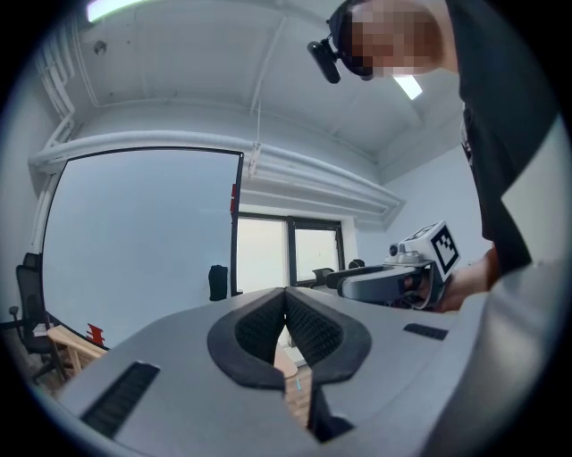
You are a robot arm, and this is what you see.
- Camera distance of the spot at pixel (264, 274)? Measure in m. Digits only.
= 1.617
- Camera distance of the spot at pixel (213, 202)? Measure in m. Digits only.
= 0.486
- Camera distance of the spot at pixel (284, 162)? Measure in m. Digits only.
= 1.102
- Camera distance of the spot at pixel (319, 324)? Measure in m. Digits only.
= 0.065
- Camera distance of the spot at pixel (339, 304)? Measure in m. Digits only.
= 0.071
